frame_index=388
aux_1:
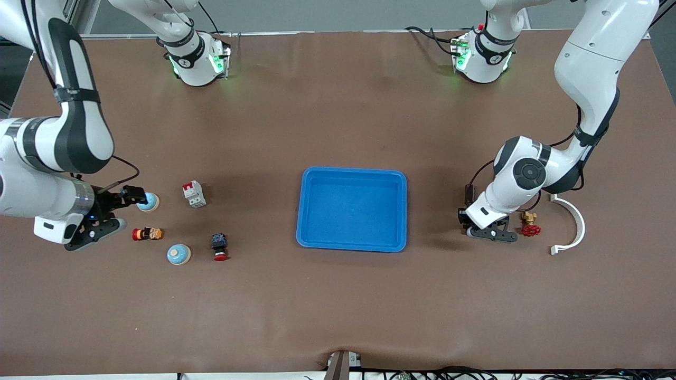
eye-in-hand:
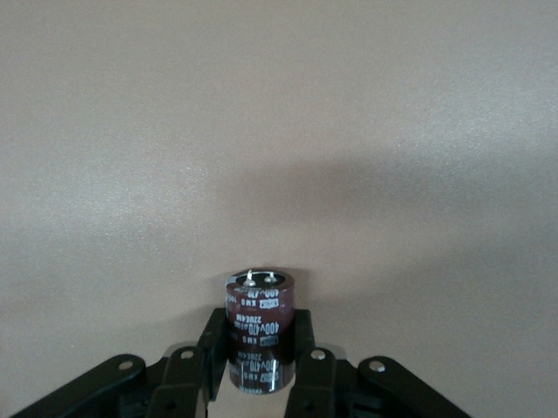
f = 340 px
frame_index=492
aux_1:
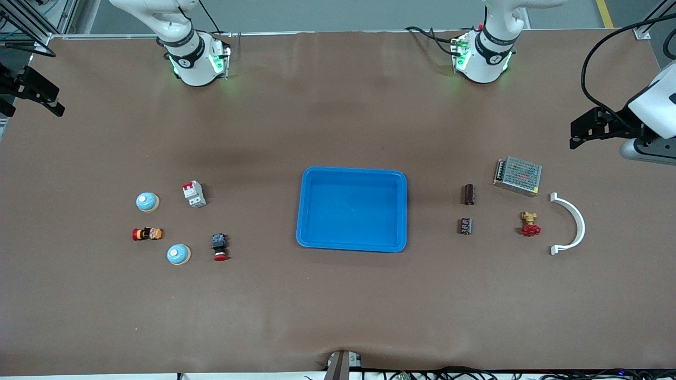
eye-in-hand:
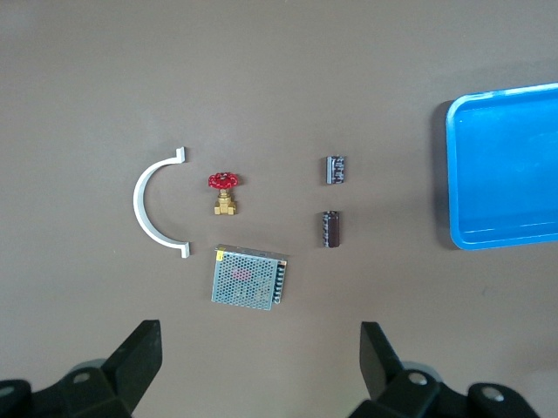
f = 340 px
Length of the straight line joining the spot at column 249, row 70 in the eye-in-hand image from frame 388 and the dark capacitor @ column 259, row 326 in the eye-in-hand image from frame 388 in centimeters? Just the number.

11.7

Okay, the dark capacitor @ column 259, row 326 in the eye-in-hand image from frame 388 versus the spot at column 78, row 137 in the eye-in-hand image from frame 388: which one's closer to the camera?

dark capacitor @ column 259, row 326 in the eye-in-hand image from frame 388

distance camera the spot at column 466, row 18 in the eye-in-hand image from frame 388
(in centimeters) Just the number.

16.0

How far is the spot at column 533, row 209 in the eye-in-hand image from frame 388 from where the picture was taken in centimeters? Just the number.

16.6

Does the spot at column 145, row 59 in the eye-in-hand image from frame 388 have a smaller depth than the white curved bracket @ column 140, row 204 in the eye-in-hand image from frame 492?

yes

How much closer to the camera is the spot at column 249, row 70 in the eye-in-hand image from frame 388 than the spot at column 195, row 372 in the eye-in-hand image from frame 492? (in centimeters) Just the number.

52.3

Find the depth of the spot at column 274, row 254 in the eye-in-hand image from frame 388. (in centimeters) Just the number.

16.8

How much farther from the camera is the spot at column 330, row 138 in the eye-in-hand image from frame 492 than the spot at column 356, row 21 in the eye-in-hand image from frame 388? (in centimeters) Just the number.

43.4

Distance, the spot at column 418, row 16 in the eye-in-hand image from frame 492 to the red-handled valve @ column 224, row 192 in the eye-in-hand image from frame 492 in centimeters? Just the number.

43.8

